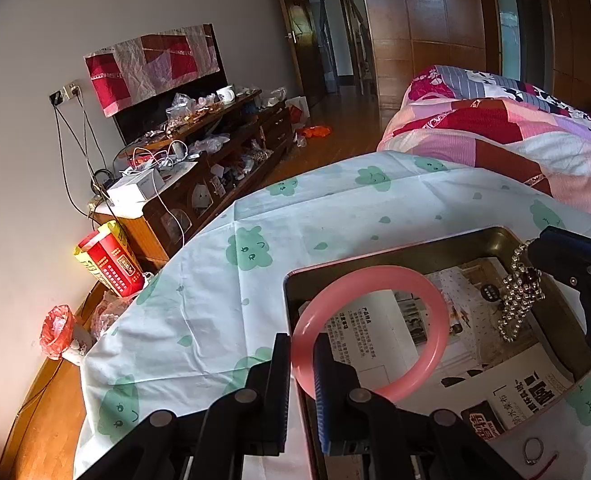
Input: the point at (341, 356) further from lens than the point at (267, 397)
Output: Yes.
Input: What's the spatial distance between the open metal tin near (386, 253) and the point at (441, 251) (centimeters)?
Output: 5.3 centimeters.
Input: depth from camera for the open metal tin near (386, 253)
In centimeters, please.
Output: 19.5 centimeters.
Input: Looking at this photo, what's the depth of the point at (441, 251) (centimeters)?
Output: 20.3 centimeters.
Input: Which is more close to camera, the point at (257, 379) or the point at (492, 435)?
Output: The point at (257, 379).
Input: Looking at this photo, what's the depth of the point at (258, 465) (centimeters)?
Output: 13.0 centimeters.
